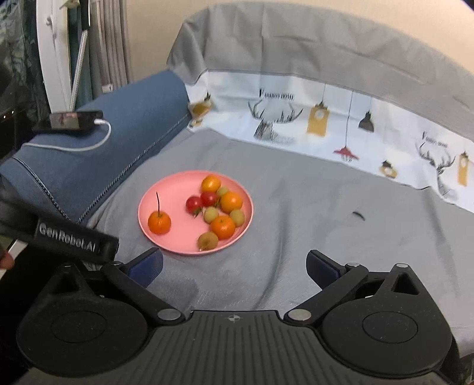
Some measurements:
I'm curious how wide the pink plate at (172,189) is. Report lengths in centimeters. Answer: The pink plate at (172,189): about 19.6 centimeters.
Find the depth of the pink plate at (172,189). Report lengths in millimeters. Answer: About 423 millimeters.
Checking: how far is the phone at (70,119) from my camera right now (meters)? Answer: It's roughly 0.316 meters from the lens.
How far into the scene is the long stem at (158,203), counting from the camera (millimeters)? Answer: I'd say 389 millimeters.
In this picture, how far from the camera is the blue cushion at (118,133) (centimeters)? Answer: About 38.4 centimeters from the camera.
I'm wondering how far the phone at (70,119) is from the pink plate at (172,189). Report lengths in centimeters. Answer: Somewhere around 25.6 centimeters.
